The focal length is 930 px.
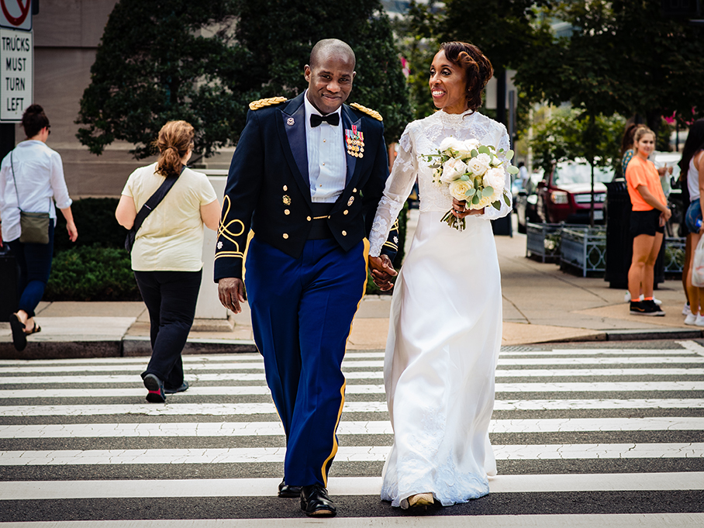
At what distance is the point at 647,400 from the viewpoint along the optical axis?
6.74m

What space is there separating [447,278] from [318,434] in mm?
977

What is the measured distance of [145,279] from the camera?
21.9ft

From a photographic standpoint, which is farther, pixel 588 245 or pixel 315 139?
pixel 588 245

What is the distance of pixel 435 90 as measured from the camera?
4487 mm

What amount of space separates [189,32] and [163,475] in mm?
9821

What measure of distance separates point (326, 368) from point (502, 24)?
36.9 feet

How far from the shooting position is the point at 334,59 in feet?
13.6

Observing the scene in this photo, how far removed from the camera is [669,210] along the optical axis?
10428 millimetres

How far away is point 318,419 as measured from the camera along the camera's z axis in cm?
410

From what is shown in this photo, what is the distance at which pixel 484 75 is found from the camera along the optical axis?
4.53m

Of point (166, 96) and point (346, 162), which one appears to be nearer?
point (346, 162)

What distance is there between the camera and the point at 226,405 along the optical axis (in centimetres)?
660

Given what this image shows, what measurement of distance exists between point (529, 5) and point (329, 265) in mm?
11912

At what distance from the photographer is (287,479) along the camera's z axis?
13.6 feet

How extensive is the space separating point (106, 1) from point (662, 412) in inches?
461

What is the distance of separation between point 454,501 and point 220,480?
49.3 inches

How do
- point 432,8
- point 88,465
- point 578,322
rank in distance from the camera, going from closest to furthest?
point 88,465
point 578,322
point 432,8

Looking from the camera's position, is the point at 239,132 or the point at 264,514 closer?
the point at 264,514

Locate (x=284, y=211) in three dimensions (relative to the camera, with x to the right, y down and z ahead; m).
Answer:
(-0.31, -0.24, 4.22)

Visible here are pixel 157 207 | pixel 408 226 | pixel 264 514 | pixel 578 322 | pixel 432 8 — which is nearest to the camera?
pixel 264 514

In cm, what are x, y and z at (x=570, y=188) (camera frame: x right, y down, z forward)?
(536, -187, 2280)

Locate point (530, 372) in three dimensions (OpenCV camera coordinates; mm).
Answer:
(1520, 924, 7894)
